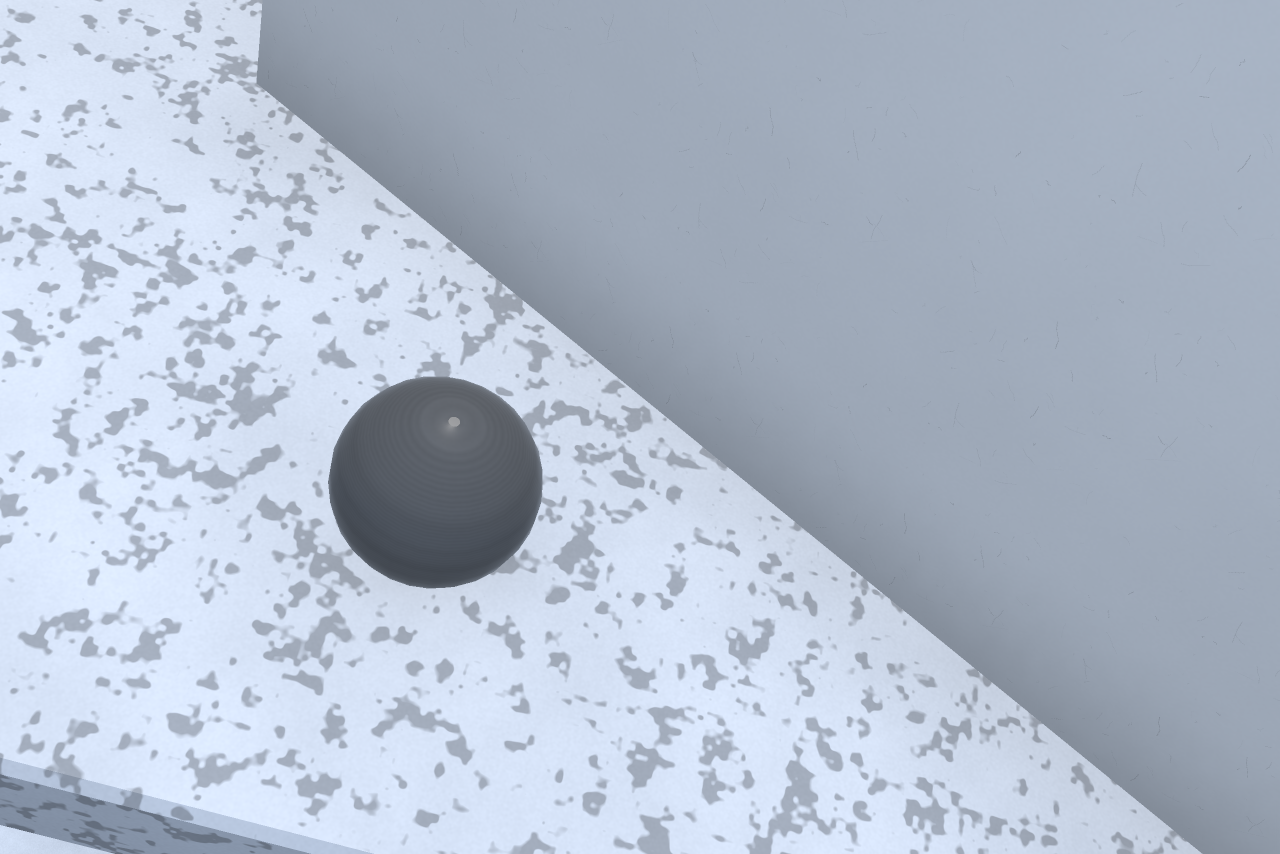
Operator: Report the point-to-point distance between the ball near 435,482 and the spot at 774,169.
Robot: 83 mm
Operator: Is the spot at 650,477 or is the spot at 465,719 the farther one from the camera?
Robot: the spot at 650,477
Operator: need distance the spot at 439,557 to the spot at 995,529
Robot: 107 mm
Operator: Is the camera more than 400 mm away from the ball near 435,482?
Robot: no
